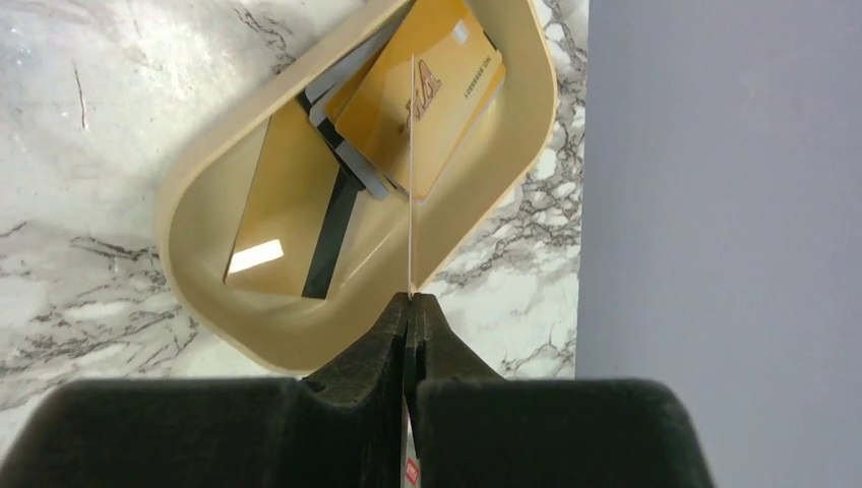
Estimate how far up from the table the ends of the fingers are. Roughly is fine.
8 cm
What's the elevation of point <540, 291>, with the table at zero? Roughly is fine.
0 cm
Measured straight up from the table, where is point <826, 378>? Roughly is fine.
16 cm
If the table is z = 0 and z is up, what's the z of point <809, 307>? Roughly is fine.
14 cm
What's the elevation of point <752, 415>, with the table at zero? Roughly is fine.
13 cm
